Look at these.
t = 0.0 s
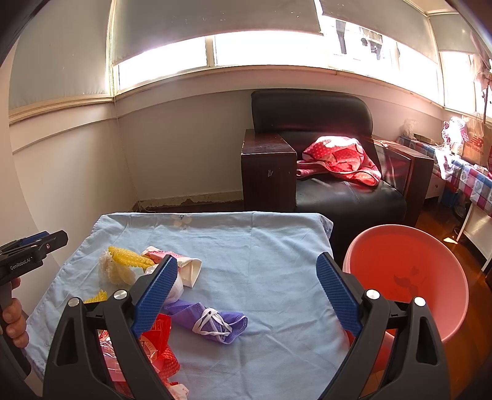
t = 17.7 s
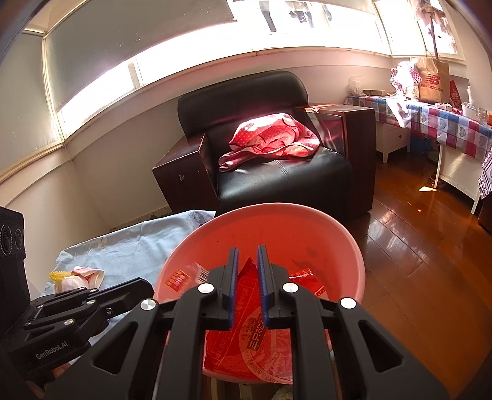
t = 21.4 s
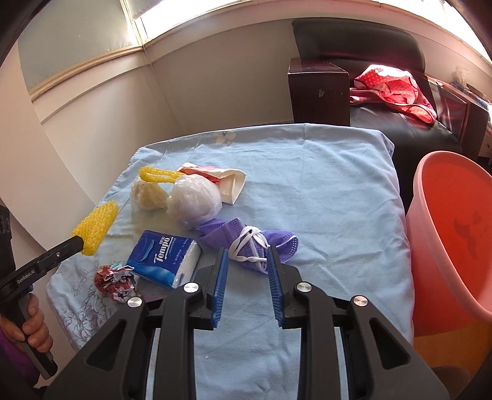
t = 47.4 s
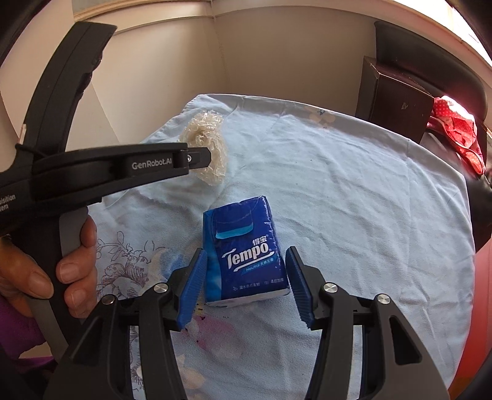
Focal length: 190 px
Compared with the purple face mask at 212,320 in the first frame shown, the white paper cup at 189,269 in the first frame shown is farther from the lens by 0.078 m.
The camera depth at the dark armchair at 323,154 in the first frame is 0.826 m.
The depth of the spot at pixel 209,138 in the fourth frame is 0.181 m.
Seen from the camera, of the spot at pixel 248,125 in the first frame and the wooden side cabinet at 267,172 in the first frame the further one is the spot at pixel 248,125 in the first frame.
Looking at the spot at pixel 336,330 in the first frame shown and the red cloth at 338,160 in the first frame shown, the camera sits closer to the spot at pixel 336,330 in the first frame shown.
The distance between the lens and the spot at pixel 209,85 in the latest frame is 1.096 m.
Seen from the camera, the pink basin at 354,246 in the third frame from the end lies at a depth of 0.160 m.
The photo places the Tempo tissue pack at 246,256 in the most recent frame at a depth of 0.119 m.
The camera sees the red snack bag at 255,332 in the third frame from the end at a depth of 0.111 m.
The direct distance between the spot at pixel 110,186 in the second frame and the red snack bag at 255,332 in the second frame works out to 1.564 m.
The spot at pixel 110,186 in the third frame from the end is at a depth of 1.214 m.
